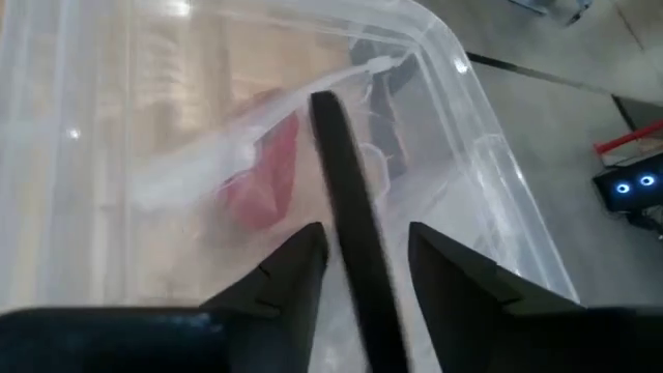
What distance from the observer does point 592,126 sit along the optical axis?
7.720ft

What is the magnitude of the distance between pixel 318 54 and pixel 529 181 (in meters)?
1.779

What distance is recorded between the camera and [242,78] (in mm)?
310

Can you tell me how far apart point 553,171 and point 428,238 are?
2.216m

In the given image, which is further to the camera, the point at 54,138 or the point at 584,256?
the point at 584,256

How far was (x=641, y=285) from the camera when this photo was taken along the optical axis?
6.195 ft

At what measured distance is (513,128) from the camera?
1.903 meters

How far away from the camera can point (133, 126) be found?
250mm

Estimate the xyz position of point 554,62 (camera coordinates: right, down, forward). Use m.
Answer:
(1.672, -0.906, 2.492)

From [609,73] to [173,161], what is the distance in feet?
12.371

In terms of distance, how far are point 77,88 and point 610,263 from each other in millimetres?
2388

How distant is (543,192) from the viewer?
1.797 m

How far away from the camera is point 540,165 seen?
187.6cm

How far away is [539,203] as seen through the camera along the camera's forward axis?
174.4cm

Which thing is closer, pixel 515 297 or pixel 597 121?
pixel 515 297

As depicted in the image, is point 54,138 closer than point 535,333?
No

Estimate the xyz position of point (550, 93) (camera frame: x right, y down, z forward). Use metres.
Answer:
(1.488, -0.611, 2.260)
